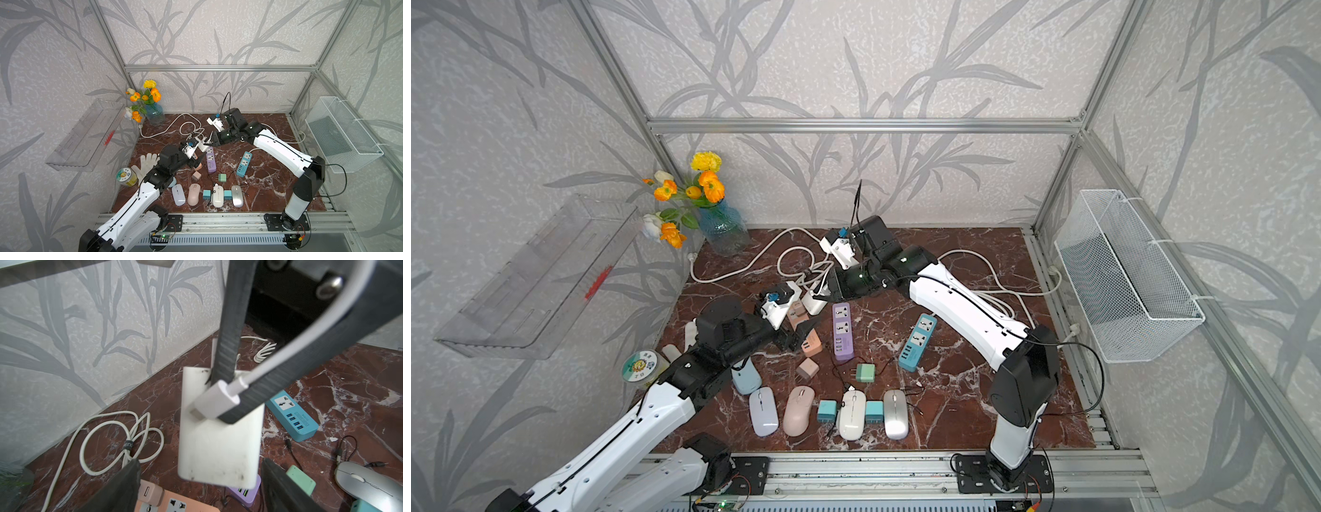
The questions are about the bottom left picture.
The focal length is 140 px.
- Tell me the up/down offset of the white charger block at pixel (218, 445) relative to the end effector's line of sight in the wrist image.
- 28 mm up.
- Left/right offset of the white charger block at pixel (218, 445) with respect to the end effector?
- My estimate is 9 mm right.
